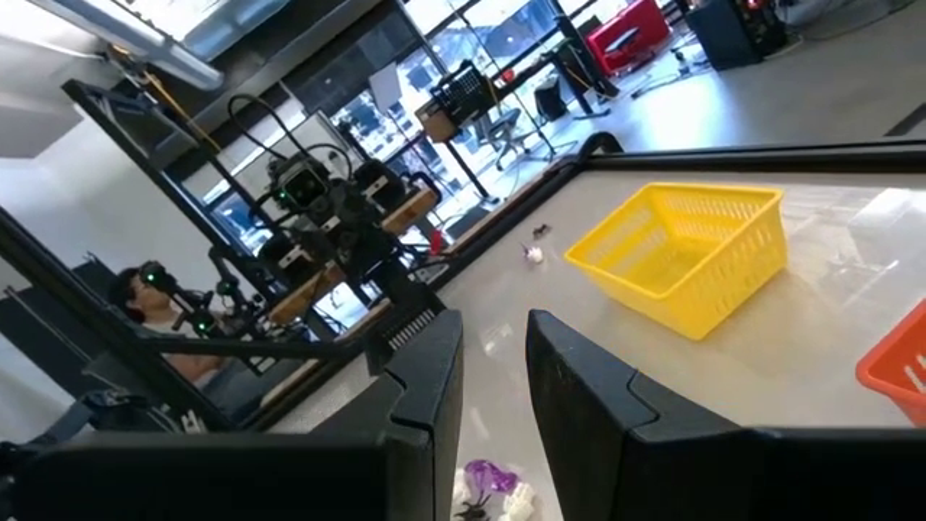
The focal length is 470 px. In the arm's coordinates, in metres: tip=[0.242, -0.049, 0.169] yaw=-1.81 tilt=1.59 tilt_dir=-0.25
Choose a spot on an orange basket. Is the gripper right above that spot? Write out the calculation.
Orange basket: at (891, 366)
Spot straight below the gripper: below the picture
Gap right in the picture ~ 0.099 m
Gap up in the picture ~ 0.060 m
Picture right, in the arm's axes = (cos(yaw), sin(yaw)) = (cos(-1.81), sin(-1.81)) = (-0.237, -0.972)
Picture up, in the arm's axes = (-sin(yaw), cos(yaw)) = (0.972, -0.237)
Move = gap right * picture right + gap up * picture up = 0.099 * (-0.237, -0.972) + 0.060 * (0.972, -0.237) = (0.035, -0.110) m
Target = tip + move = (0.242, -0.049) + (0.035, -0.110) = (0.277, -0.159) m
Distance to move = sqrt(0.035**2 + (-0.110)**2) = 0.115 m
Lined up (within 0.02 m)? 0.115 >= 0.02, so no
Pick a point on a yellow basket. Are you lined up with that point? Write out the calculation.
Yellow basket: at (680, 255)
Spot straight below the gripper: below the picture
Gap right in the picture ~ 0.098 m
Gap up in the picture ~ 0.295 m
Picture right, in the arm's axes = (cos(yaw), sin(yaw)) = (cos(-1.81), sin(-1.81)) = (-0.237, -0.972)
Picture up, in the arm's axes = (-sin(yaw), cos(yaw)) = (0.972, -0.237)
Move = gap right * picture right + gap up * picture up = 0.098 * (-0.237, -0.972) + 0.295 * (0.972, -0.237) = (0.264, -0.165) m
Target = tip + move = (0.242, -0.049) + (0.264, -0.165) = (0.506, -0.214) m
Distance to move = sqrt(0.264**2 + (-0.165)**2) = 0.311 m
Lined up (within 0.02 m)? 0.311 >= 0.02, so no
